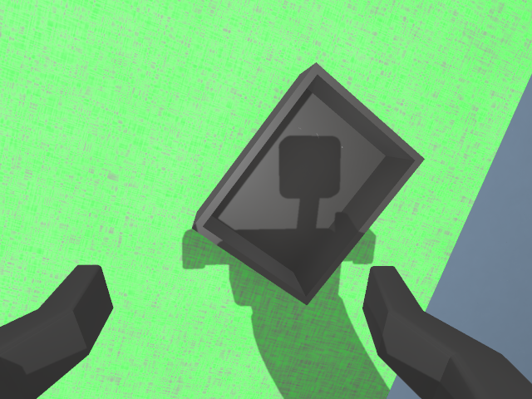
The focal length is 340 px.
**sideways offset the tray at (307,185) vs gripper
Report lengths in centimeters. A rough figure will do.**
Best guess: 4 centimetres to the right.

**Which way must you shift to be aligned with the spot at pixel (65,0): left or right?**
Easy: left.

**How far must I push the gripper forward so the fingertips line up with the tray at (307,185), in centimeters? A rough figure will do.**
16 centimetres forward.

**Please estimate how far the spot at pixel (1,108) lies ahead of the gripper tips along its pointing axis. Report lengths in centimeters. A rough figure will do.**
The spot at pixel (1,108): 15 centimetres.

**what sideways move puts the gripper in line with the spot at pixel (142,368), in centimeters? A rough figure will do.**
Estimate: 10 centimetres to the left.

**in gripper-cam coordinates, is the spot at pixel (65,0) an up move or a down move?**
Up, in the camera frame.

**How far is the spot at pixel (1,108) displaced sideways from the gripper fingers, in centimeters? A rough figure will do.**
Just about 18 centimetres to the left.

